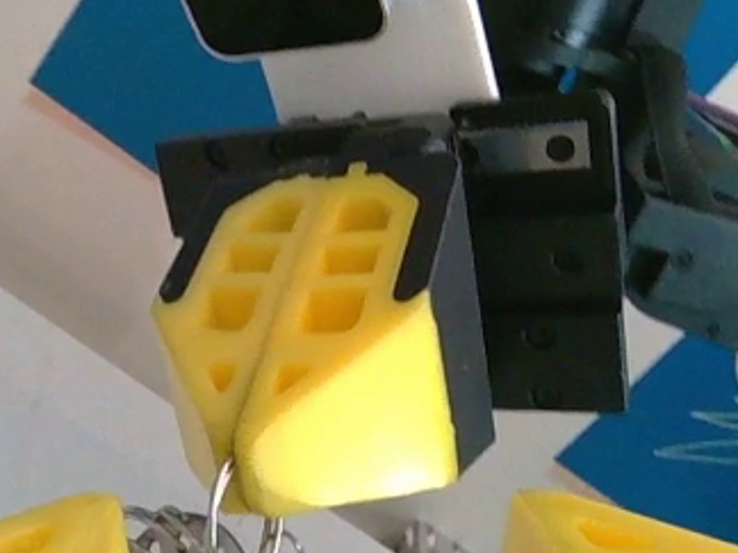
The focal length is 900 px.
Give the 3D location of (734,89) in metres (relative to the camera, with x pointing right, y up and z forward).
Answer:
(0.267, 0.138, 0.667)

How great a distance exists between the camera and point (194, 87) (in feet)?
2.224

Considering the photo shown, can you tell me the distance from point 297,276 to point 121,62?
57.4cm

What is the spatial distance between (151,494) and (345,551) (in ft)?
0.586

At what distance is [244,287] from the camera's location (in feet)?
0.505

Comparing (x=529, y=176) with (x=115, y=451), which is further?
(x=115, y=451)

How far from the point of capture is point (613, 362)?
0.193 metres

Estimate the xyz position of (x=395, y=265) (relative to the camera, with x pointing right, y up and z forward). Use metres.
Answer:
(0.004, 0.002, 0.149)

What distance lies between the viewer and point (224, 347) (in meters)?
0.144

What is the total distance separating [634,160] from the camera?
0.260 m

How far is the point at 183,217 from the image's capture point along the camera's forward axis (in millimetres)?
208

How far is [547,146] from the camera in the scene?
0.188m

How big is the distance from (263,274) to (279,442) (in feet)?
0.115

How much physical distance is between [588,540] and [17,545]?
0.051 m

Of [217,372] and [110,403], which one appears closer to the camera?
[217,372]

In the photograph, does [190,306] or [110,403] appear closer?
[190,306]

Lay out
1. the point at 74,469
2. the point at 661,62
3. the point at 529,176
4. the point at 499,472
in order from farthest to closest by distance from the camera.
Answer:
the point at 499,472, the point at 74,469, the point at 661,62, the point at 529,176

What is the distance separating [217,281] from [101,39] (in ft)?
1.863

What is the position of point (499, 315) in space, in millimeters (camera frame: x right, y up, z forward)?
(28, -8, 196)

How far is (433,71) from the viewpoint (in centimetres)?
19.9

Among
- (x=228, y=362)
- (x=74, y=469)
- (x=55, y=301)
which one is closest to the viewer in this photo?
(x=228, y=362)

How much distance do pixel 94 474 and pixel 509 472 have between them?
14.71 inches

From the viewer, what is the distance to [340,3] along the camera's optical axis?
0.174 m
